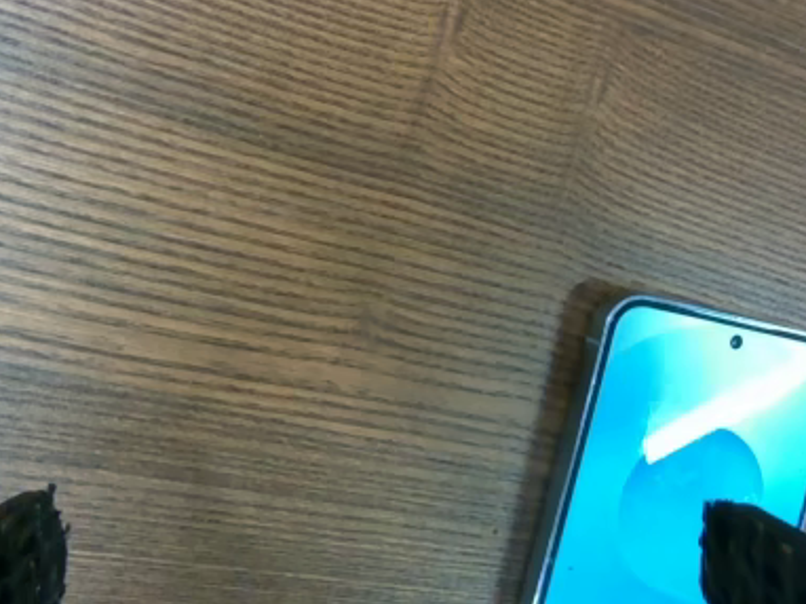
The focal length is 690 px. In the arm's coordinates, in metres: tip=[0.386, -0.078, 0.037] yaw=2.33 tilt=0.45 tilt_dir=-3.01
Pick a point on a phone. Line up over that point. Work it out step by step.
Phone: at (705, 400)
Going straight down, the gripper lands at: (325, 432)
Offset right in the picture ≈ 0.088 m
Offset up in the picture ≈ 0.004 m
Picture right, in the arm's axes = (cos(yaw), sin(yaw)) = (cos(2.33), sin(2.33)) = (-0.688, 0.725)
Picture up, in the arm's axes = (-sin(yaw), cos(yaw)) = (-0.725, -0.688)
Move = offset right · picture right + offset up · picture up = 0.088 · (-0.688, 0.725) + 0.004 · (-0.725, -0.688) = (-0.063, 0.061) m
New position = tip + move = (0.386, -0.078) + (-0.063, 0.061) = (0.323, -0.017) m
Length of the move = √((-0.063)² + 0.061²) = 0.088 m
Lined up before the move (within 0.02 m)? 0.088 ≥ 0.02, so no
